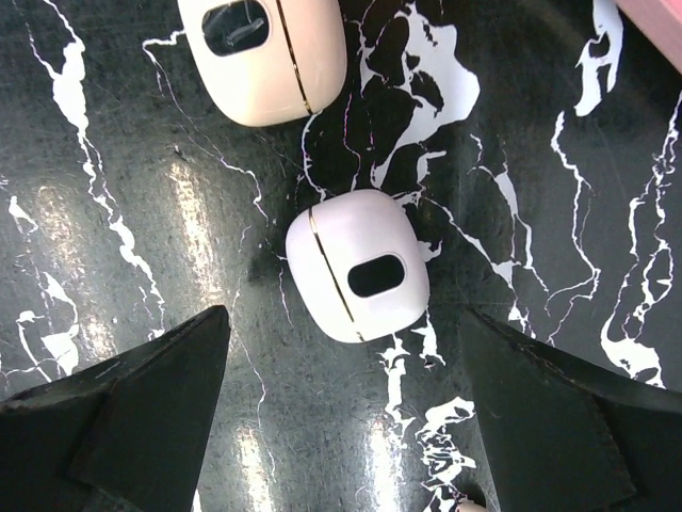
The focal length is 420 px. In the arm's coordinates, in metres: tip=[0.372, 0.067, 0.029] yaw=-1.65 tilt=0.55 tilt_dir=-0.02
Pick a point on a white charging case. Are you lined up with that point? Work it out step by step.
White charging case: pixel (354, 256)
Going straight down, the gripper lands at: (340, 314)
Error right in the image ~ 0.005 m
Error up in the image ~ 0.023 m
Image right, in the arm's axes = (cos(yaw), sin(yaw)) = (cos(-1.65), sin(-1.65)) = (-0.079, -0.997)
Image up, in the arm's axes = (-sin(yaw), cos(yaw)) = (0.997, -0.079)
Move = error right * image right + error up * image up = 0.005 * (-0.079, -0.997) + 0.023 * (0.997, -0.079) = (0.023, -0.007) m
Target = tip + move = (0.372, 0.067) + (0.023, -0.007) = (0.395, 0.060) m
Length of the move = sqrt(0.023**2 + (-0.007)**2) = 0.024 m
Lined up (within 0.02 m)? 0.024 >= 0.02, so no
